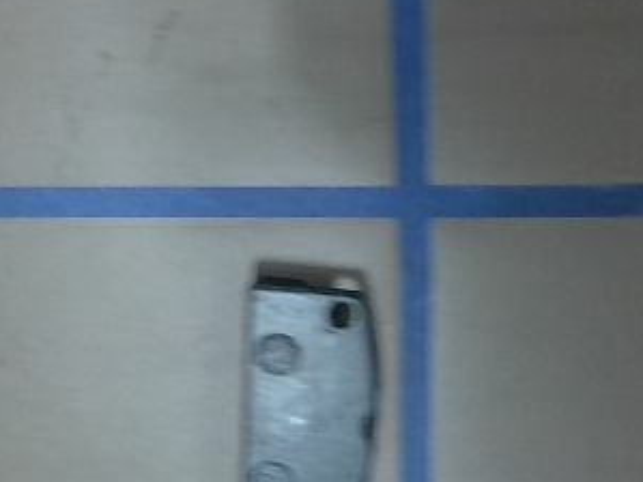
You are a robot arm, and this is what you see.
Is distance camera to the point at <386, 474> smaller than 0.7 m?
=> Yes.
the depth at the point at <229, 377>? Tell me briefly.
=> Maybe 0.320 m.
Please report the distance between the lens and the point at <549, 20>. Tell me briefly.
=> I'd say 0.277 m.
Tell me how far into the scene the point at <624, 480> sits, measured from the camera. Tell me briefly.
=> About 0.328 m from the camera.
